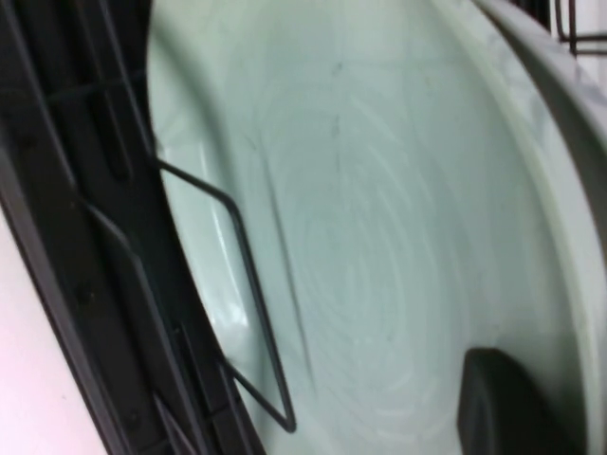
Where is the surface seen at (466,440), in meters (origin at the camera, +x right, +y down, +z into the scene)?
(0.033, 0.040, 0.112)

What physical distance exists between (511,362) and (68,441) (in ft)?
0.803

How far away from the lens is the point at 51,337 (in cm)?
26.4

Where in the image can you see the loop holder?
(255, 285)

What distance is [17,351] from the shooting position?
0.845 feet

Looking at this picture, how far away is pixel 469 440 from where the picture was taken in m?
0.108

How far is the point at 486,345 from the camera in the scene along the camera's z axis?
12.9 centimetres

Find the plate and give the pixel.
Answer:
(360, 218)

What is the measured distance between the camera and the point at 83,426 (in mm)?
285

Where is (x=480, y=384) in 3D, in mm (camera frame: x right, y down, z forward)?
(33, 27, 102)

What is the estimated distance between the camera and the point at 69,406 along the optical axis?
27.8cm

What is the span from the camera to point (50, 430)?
27.7cm

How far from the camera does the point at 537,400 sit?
0.310ft
